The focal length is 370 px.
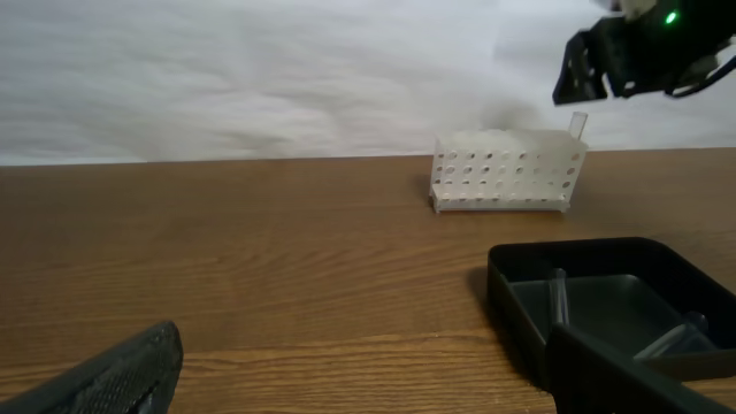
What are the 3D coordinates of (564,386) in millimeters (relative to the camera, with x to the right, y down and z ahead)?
(47, 42, 86)

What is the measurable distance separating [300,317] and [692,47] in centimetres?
38.8

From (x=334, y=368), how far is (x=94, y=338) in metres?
0.199

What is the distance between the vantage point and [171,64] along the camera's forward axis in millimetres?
537

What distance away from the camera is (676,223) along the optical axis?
18.70 inches

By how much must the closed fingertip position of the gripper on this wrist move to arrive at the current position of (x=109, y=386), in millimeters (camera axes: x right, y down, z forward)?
(-49, -1, -25)

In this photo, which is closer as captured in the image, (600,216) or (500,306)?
(500,306)

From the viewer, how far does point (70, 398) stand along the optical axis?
0.207ft

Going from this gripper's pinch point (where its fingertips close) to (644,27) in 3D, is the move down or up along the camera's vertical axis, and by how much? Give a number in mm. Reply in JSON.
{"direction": "up", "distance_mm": 191}

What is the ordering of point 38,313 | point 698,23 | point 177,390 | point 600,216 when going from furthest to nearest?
point 600,216, point 38,313, point 698,23, point 177,390

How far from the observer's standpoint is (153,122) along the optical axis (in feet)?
1.892

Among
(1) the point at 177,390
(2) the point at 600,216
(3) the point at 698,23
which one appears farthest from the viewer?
(2) the point at 600,216

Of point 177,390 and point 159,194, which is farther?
point 159,194

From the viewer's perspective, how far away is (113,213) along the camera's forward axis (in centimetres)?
46.9

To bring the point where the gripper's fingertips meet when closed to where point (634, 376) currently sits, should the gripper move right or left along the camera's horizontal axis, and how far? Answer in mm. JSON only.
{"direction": "right", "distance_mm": 50}

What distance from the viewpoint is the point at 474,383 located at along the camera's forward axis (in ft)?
0.897

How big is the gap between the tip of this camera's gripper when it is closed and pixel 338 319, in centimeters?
23.7

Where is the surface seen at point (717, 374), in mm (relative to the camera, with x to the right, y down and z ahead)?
(265, 124, 276)

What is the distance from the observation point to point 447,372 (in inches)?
11.09

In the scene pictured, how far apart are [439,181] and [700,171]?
1.605ft

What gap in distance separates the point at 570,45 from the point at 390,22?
265 mm

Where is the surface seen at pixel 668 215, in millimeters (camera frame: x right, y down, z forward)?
(411, 10, 492)

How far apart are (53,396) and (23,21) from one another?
25.61 inches

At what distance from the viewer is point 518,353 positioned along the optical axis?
298 mm

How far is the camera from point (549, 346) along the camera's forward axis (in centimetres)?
9.5

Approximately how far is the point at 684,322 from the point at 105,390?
42.8 centimetres

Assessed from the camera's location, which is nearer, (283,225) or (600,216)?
(283,225)
